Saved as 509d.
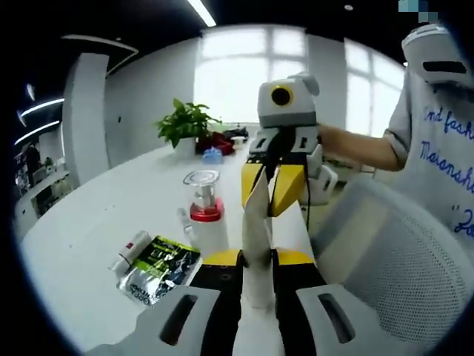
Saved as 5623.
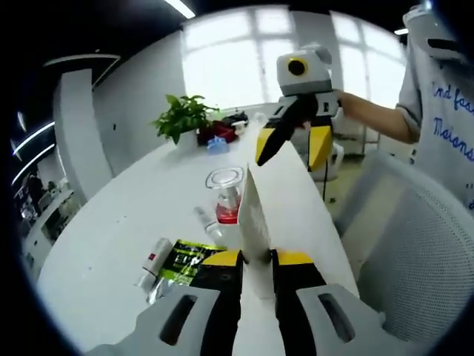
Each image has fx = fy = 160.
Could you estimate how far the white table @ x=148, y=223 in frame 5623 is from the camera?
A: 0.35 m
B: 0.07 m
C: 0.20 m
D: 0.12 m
A

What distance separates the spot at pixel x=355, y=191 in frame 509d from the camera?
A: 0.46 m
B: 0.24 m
B

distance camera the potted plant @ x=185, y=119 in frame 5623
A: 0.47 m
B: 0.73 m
B

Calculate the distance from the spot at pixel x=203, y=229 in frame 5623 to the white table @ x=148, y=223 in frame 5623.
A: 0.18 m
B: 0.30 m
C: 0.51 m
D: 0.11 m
A

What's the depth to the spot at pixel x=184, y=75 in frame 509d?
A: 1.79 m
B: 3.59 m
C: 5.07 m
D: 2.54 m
A

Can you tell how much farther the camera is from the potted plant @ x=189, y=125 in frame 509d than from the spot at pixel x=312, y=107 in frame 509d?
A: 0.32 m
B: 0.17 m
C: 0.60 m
C

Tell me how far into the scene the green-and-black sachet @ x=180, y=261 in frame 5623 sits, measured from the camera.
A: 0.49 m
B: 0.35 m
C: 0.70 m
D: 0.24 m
D

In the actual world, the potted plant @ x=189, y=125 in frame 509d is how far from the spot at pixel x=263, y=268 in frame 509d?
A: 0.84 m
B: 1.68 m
A

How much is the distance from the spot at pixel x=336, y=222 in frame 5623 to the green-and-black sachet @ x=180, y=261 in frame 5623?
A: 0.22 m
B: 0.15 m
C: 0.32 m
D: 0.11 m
C

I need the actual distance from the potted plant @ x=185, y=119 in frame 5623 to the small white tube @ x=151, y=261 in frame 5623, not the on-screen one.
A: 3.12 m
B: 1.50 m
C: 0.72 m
C

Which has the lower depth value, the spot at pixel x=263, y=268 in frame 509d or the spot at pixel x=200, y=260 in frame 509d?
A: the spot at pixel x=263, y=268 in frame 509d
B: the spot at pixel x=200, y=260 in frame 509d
A

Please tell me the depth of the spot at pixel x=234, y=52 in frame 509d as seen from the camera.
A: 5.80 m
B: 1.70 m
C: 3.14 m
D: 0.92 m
B

